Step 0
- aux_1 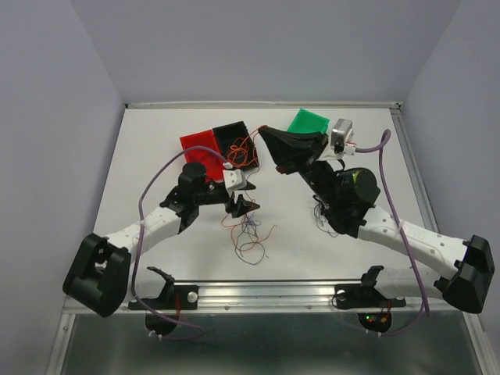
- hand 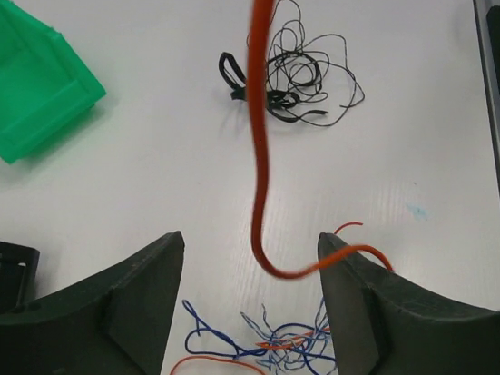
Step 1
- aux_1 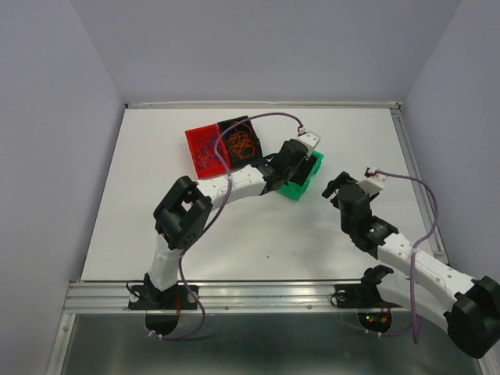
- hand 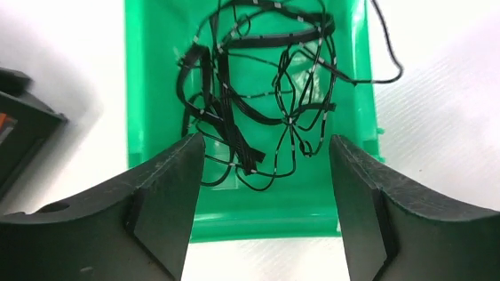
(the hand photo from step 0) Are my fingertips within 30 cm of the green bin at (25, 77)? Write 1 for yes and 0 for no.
0
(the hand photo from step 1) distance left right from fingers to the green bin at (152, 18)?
Left by 6.0 cm
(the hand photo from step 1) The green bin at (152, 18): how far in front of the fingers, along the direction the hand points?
6.7 cm
